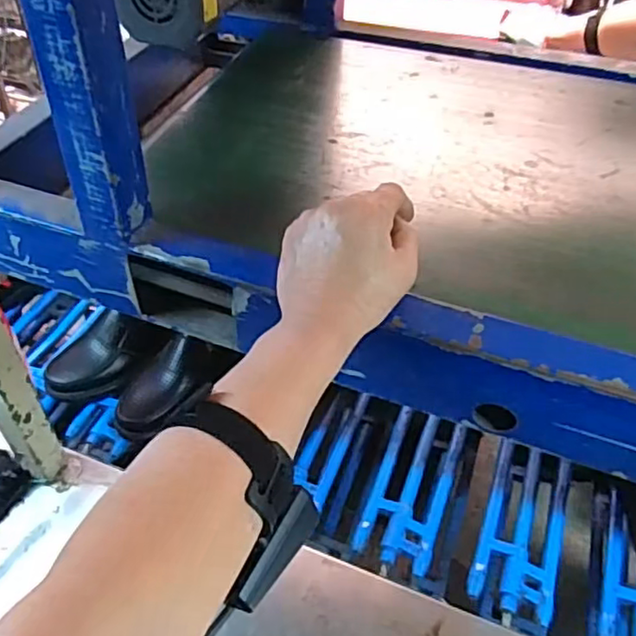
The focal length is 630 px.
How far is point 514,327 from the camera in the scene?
41.4 centimetres

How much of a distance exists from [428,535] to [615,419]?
433mm

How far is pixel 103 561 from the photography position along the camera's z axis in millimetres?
232

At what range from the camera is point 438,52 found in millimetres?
725

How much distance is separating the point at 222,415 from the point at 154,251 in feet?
0.63

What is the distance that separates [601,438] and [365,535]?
0.43m

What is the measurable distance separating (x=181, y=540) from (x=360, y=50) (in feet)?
2.06

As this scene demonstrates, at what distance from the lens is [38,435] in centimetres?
71.9

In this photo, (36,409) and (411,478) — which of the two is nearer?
(36,409)

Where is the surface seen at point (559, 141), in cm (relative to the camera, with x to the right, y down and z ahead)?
(22.1, -16.3, 59.5)

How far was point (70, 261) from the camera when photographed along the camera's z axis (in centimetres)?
50.2

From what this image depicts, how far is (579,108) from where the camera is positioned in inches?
25.18

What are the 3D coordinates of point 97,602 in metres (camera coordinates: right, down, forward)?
(-0.079, 0.101, 0.223)

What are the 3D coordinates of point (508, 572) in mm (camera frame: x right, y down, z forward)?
(217, 291, 748)

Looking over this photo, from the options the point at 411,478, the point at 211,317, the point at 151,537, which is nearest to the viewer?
the point at 151,537

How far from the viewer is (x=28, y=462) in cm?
73.2

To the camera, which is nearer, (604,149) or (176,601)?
(176,601)

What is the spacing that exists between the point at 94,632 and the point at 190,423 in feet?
0.35

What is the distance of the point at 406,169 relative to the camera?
56.0 centimetres

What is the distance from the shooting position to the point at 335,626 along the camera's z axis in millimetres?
672

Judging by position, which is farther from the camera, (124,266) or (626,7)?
(626,7)

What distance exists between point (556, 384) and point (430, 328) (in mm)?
82

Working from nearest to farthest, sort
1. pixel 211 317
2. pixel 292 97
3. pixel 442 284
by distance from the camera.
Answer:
pixel 442 284
pixel 211 317
pixel 292 97
